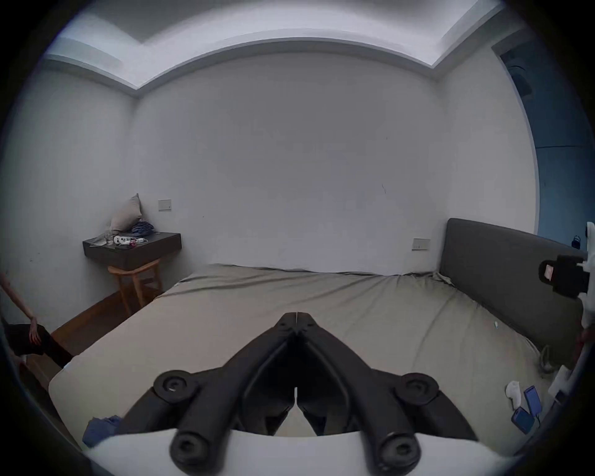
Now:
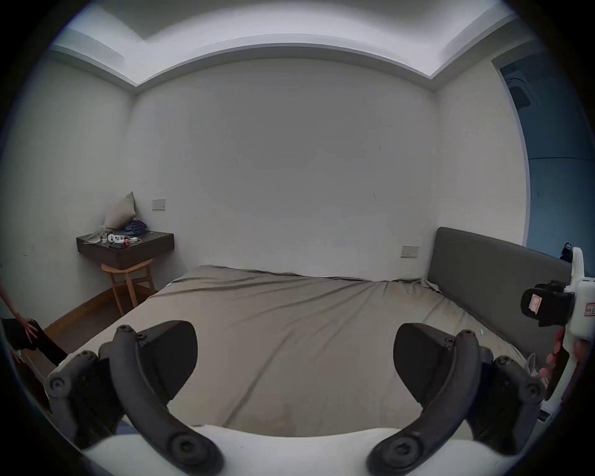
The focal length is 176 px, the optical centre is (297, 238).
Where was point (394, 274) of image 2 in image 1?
[406, 267]
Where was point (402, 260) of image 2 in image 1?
[413, 253]
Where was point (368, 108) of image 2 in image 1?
[372, 99]
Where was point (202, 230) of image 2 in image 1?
[209, 228]
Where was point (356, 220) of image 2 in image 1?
[366, 213]
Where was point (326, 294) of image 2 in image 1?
[337, 289]
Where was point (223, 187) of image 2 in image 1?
[229, 184]
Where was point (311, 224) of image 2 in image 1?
[320, 219]
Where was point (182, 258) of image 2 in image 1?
[190, 257]
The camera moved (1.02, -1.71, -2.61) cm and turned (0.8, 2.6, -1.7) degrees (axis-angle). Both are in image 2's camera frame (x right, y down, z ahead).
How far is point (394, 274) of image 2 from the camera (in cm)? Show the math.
In image 1: (406, 267)
Lens distortion: too large to triangulate
Estimated depth ~ 131.0 cm
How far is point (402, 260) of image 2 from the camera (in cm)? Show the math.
In image 1: (413, 253)
Lens distortion: too large to triangulate
Estimated depth ~ 128.5 cm
